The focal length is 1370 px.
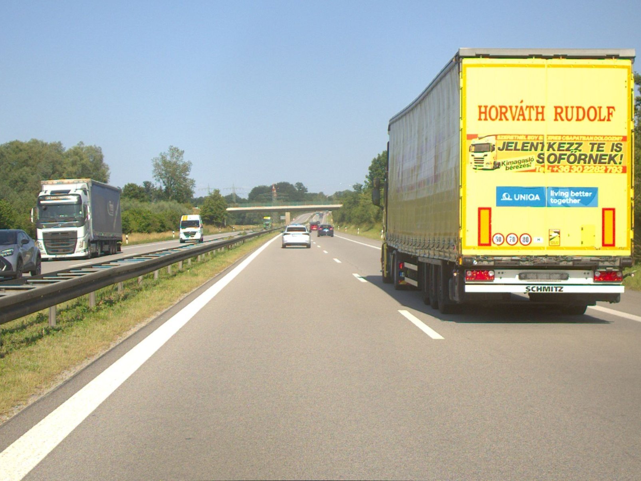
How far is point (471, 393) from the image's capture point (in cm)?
1236

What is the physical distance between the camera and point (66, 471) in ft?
27.7

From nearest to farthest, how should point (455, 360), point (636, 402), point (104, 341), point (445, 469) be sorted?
point (445, 469) < point (636, 402) < point (455, 360) < point (104, 341)

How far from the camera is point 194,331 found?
19.4 meters

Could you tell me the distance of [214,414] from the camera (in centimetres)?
1104

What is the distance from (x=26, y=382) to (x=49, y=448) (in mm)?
3542

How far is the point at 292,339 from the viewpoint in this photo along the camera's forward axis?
58.7 feet

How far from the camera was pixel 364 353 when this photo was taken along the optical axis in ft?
53.0

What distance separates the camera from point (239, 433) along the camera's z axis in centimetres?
1004

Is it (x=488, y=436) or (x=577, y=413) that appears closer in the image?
(x=488, y=436)

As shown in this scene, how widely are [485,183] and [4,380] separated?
8322 millimetres

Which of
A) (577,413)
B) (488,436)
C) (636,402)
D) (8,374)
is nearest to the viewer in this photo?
(488,436)

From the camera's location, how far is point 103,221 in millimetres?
69560

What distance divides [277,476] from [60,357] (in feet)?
23.6

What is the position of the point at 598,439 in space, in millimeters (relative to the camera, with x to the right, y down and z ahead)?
(1982, 1409, 9811)

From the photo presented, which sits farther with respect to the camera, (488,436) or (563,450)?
(488,436)

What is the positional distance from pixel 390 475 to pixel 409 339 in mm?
9600

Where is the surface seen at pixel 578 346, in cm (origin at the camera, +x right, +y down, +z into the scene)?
(322, 131, 1720)

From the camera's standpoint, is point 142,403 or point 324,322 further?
point 324,322

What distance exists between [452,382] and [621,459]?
444 cm

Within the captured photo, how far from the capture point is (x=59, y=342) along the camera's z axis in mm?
16746

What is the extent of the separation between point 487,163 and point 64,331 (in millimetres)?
6164

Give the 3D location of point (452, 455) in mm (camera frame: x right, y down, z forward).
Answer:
(872, 1410, 9093)
